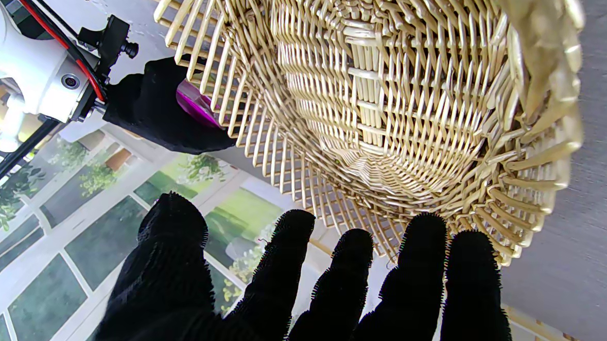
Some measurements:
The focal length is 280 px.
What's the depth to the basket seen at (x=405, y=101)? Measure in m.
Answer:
It's roughly 0.184 metres from the lens.
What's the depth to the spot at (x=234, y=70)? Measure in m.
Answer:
Depth: 0.217 metres.
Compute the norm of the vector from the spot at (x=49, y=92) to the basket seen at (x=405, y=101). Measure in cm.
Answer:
Straight line: 30.9 centimetres.
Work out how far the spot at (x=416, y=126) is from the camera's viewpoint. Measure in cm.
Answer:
It's 19.6 centimetres away.
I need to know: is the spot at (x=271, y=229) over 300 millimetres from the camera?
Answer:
yes
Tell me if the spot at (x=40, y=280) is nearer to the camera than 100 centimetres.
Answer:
yes
